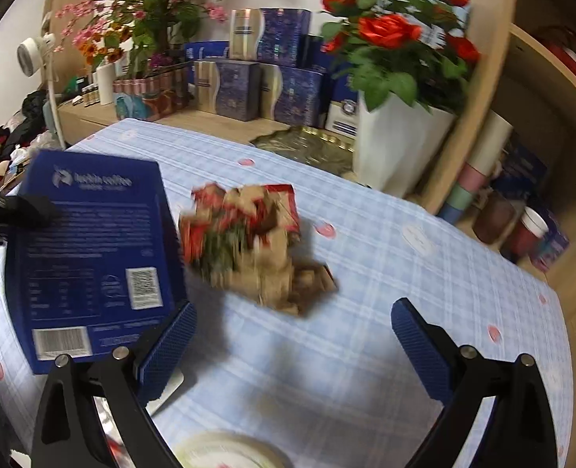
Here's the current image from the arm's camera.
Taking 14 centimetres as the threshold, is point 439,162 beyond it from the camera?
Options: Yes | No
Yes
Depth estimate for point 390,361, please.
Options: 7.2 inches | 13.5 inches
7.2 inches
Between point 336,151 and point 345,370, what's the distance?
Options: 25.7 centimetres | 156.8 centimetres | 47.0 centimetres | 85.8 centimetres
47.0 centimetres
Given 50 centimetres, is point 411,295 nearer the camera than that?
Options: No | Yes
Yes
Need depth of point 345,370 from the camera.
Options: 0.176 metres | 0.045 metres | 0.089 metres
0.176 metres
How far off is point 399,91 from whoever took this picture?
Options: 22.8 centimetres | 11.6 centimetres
22.8 centimetres
